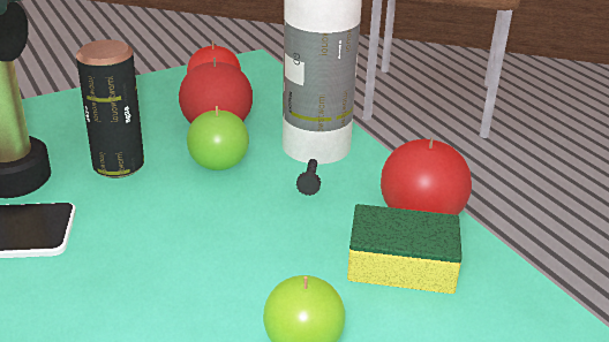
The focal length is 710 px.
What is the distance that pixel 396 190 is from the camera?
0.637m

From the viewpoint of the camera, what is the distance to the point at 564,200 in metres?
2.013

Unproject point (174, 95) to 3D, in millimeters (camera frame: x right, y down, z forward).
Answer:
(-161, -95, 873)

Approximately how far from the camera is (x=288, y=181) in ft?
2.380

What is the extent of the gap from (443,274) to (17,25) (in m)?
0.429

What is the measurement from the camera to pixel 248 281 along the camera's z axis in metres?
0.602

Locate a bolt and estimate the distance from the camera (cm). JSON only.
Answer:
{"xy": [309, 180], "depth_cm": 69.5}

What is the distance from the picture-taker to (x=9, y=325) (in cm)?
55.2

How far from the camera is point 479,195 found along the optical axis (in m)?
2.023

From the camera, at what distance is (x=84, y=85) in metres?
0.663

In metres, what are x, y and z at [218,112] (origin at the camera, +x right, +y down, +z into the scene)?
(-0.088, -0.060, 0.721)

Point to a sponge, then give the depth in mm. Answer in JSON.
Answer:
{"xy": [405, 249], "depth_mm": 580}

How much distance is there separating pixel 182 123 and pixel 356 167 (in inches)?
8.37

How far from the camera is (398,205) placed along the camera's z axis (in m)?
0.641

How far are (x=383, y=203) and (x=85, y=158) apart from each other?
31.7 cm
